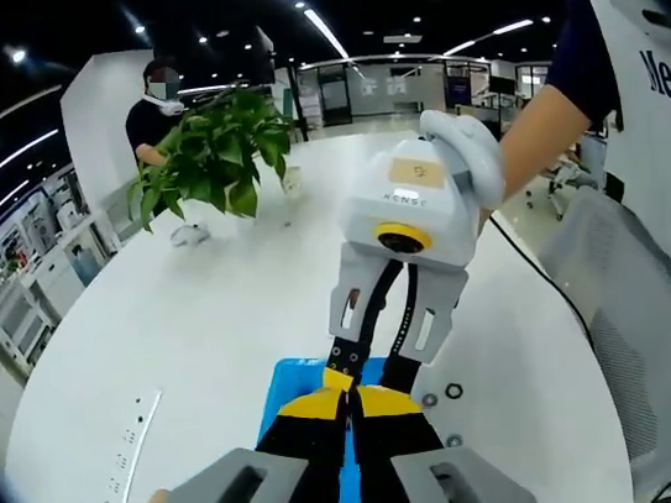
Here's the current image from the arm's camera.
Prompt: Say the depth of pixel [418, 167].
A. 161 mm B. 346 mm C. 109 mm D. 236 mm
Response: C

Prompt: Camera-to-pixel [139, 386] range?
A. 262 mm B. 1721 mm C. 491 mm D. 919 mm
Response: A

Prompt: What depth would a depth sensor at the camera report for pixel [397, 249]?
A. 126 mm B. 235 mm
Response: A

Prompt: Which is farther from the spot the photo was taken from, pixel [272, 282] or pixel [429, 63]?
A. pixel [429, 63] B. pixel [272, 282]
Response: A

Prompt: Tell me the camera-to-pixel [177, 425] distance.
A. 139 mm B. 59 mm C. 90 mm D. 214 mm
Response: D

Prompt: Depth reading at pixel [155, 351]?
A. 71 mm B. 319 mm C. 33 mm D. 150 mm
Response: B

